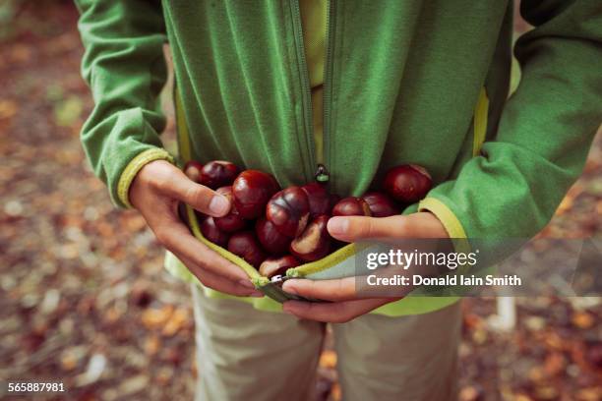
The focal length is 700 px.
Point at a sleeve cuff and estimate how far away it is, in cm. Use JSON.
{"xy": [136, 169], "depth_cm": 49.9}
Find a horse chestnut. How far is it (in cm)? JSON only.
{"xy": [288, 210], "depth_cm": 48.1}
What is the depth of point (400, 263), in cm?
46.6
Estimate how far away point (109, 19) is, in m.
0.542
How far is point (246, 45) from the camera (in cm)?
47.8
